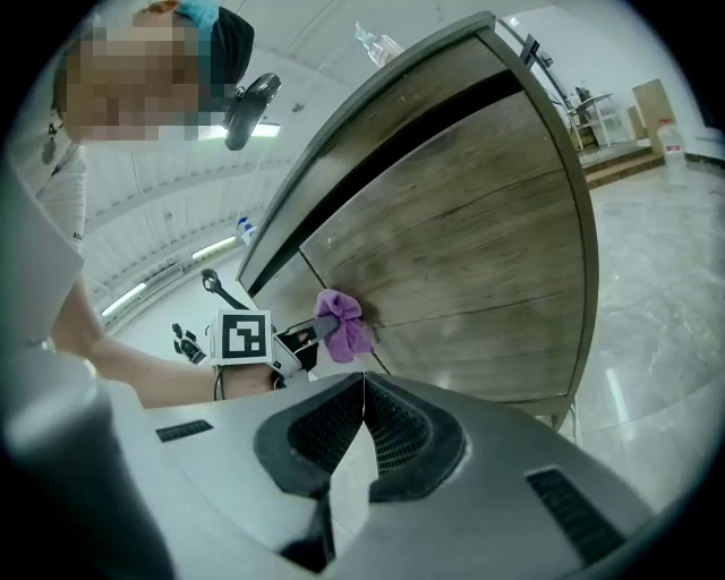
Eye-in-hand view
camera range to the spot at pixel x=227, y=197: 2.73 m
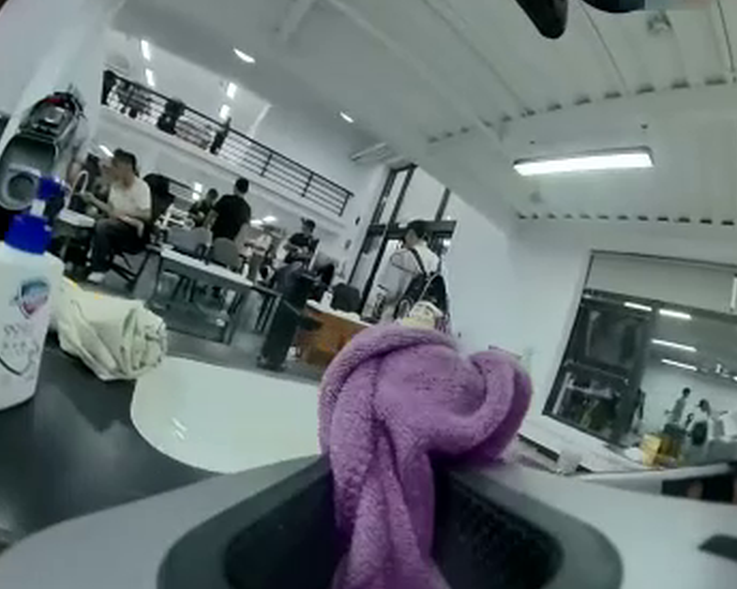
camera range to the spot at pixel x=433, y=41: 2.06 m
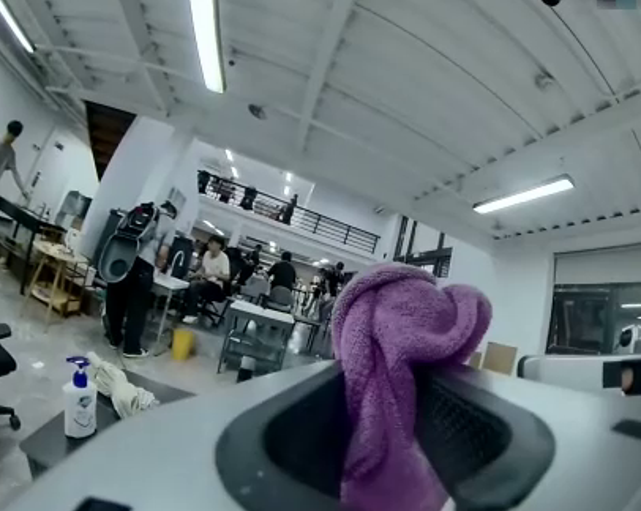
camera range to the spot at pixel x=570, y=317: 2.26 m
